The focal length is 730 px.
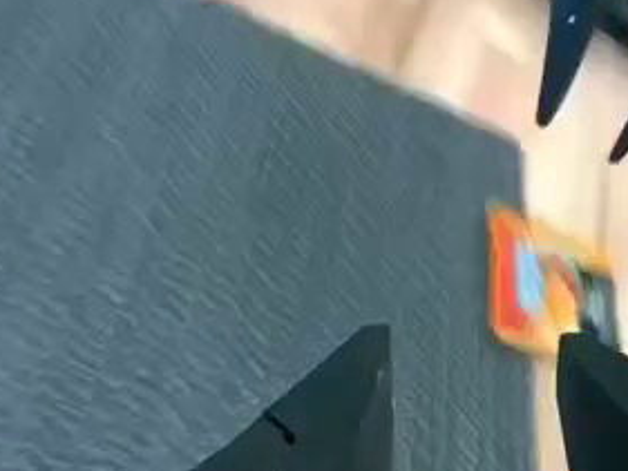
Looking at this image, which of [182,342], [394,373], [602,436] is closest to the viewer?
[602,436]

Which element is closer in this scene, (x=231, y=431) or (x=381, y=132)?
(x=231, y=431)

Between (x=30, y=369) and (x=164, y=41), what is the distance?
142 mm

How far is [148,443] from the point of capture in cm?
22.0

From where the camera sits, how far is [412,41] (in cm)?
36.9

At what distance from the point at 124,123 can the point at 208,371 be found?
9.6cm

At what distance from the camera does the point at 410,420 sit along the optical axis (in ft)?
0.849

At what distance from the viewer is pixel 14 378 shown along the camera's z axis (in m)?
0.215

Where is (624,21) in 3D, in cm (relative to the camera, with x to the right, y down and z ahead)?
(20.6, -14.3, 45.5)

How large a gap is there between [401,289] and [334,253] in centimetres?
3.1

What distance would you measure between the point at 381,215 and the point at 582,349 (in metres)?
0.208

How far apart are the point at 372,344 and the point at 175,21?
23.9 cm

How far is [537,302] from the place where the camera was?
0.313m

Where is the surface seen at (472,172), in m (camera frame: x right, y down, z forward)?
(0.076, -0.030, 0.339)

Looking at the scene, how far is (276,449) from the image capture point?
0.229 feet

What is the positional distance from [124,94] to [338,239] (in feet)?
0.313

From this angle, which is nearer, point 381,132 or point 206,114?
point 206,114

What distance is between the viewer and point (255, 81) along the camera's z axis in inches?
12.14

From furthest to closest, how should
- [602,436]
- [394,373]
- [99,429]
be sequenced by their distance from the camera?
[394,373]
[99,429]
[602,436]

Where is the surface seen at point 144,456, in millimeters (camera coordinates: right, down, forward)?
(-48, 64, 218)

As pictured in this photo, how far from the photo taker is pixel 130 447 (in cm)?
21.8

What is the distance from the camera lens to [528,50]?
1.357ft
